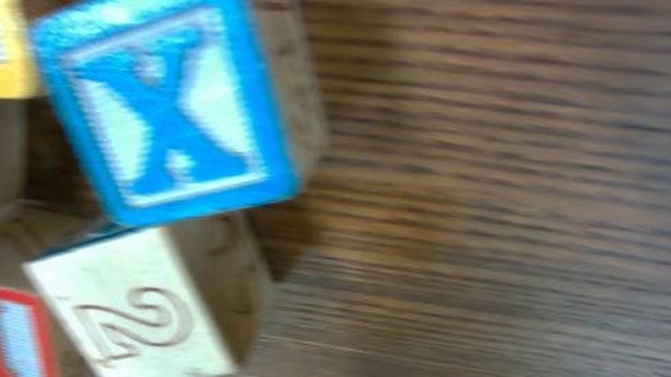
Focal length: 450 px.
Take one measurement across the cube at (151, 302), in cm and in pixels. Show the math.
Actual span ~ 4.2 cm
Opposite edges: (57, 317), (273, 284)
Span in pixels = sqrt((273 - 57)**2 + (317 - 284)**2) = 219 px
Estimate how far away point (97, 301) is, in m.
0.077
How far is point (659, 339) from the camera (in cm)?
9.7
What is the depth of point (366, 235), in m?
0.096
